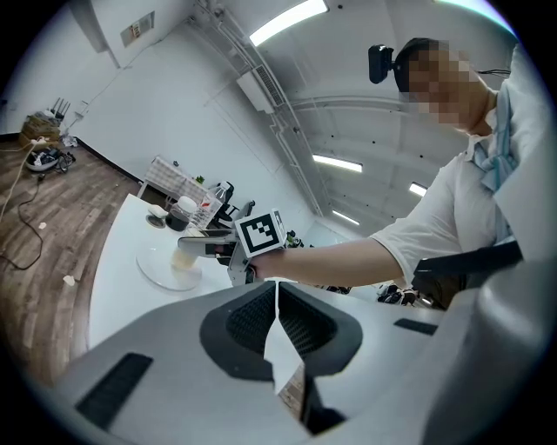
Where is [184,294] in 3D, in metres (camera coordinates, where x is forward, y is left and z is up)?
(0.204, 0.181, -0.143)

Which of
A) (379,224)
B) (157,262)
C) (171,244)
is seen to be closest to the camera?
(157,262)

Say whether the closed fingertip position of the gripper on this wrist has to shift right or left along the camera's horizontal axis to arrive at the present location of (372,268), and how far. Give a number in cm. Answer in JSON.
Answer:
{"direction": "right", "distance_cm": 14.6}

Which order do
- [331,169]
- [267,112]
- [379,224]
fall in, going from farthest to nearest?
[379,224], [331,169], [267,112]

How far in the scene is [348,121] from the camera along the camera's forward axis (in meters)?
2.247

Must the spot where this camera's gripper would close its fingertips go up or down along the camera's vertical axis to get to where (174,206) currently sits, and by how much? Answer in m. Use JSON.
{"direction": "up", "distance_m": 0.099}

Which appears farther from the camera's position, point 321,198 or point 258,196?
point 321,198

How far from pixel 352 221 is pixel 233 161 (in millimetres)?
4641

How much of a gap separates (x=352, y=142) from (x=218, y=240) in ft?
12.099

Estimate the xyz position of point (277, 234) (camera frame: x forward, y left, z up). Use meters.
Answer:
(0.217, 0.002, -0.023)

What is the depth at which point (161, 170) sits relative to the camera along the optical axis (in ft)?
4.051

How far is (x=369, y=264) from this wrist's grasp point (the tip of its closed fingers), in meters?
0.158

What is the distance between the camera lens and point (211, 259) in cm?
38.4

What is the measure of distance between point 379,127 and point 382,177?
1.552 meters

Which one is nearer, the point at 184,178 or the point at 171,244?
the point at 171,244

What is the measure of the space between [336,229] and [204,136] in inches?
229.52

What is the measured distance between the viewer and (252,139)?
3.009 metres

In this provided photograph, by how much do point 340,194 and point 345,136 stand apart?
3022mm

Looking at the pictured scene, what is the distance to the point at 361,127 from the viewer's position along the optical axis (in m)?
2.182

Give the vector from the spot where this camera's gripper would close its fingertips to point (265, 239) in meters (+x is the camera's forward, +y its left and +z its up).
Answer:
(0.103, 0.030, 0.022)

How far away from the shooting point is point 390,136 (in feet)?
6.180

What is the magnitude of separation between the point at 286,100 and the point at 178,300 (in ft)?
9.868

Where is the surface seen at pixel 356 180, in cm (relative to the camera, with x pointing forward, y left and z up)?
(388.6, -256.4, 133.5)

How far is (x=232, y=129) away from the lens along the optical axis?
8.443 feet

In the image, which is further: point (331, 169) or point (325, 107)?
point (331, 169)

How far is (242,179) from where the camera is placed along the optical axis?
3.335 meters

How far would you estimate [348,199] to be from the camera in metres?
5.268
